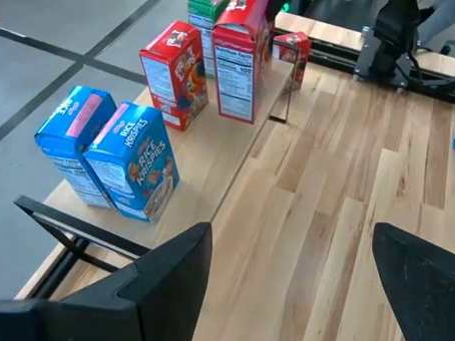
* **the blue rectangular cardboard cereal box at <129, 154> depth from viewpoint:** 0.290 m.
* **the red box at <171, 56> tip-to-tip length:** 0.131 m.
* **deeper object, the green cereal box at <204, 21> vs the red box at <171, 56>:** The green cereal box.
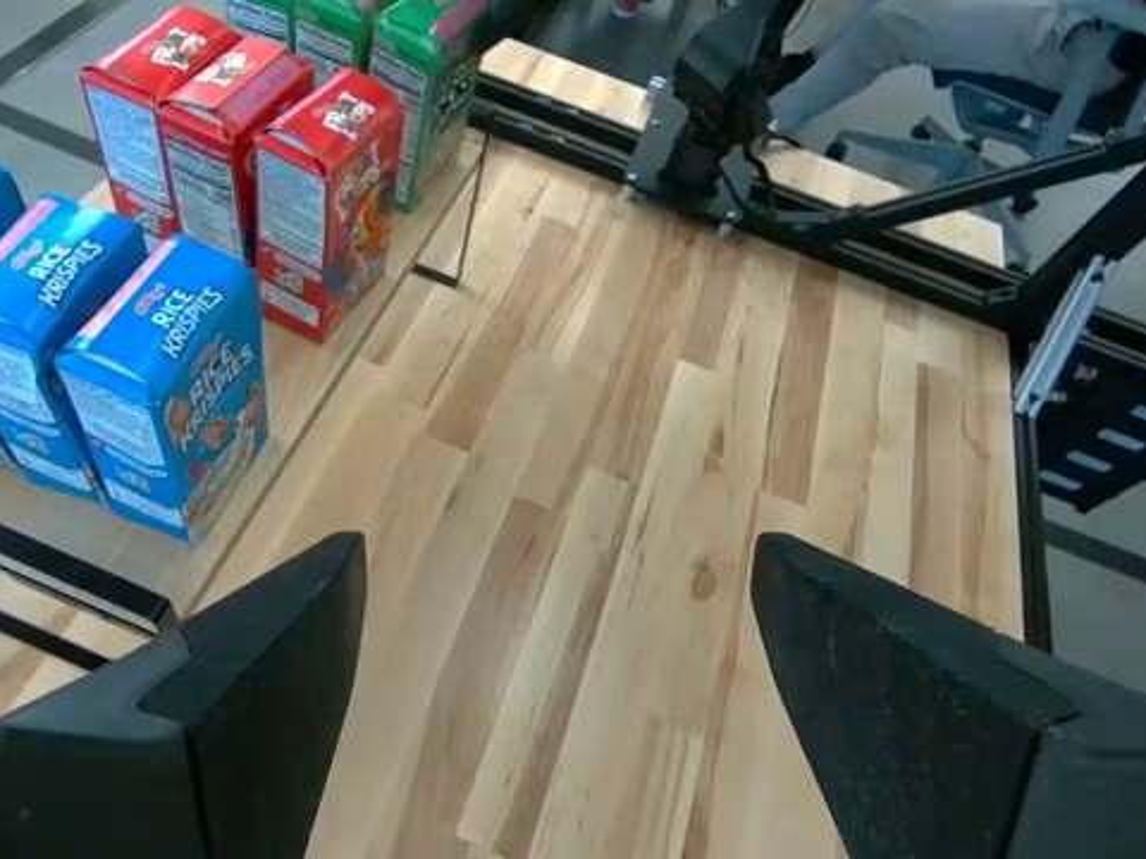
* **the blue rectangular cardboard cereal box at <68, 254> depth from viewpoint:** 0.288 m.
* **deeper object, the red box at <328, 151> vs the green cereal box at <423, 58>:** The green cereal box.
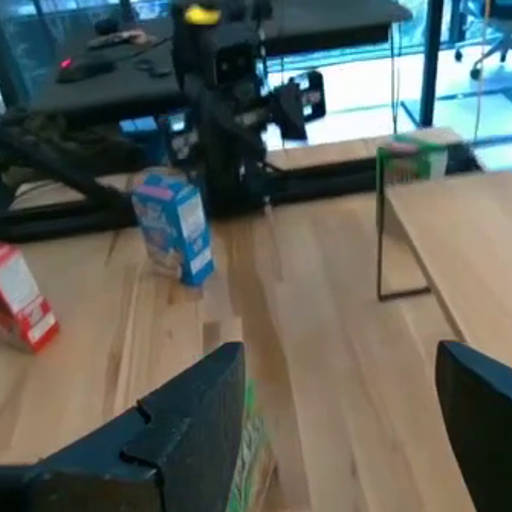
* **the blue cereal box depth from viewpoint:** 0.545 m.
